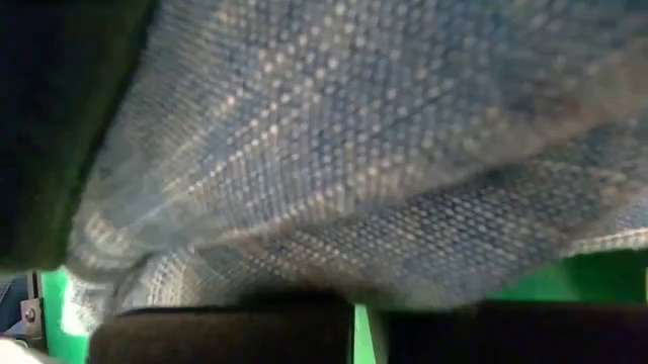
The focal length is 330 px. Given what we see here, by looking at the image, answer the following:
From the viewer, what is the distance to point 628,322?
3.4 cm

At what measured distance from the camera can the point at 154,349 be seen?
0.117ft

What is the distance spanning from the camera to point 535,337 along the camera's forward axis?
3.5 cm

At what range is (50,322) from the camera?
0.20 m

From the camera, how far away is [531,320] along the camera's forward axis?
3.5 centimetres

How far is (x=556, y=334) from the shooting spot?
34mm

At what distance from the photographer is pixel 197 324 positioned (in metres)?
0.03

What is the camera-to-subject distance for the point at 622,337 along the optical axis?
0.03 meters

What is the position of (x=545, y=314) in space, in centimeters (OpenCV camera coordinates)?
(2.4, 1.4, 3.5)

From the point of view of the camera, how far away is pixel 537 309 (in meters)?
0.03
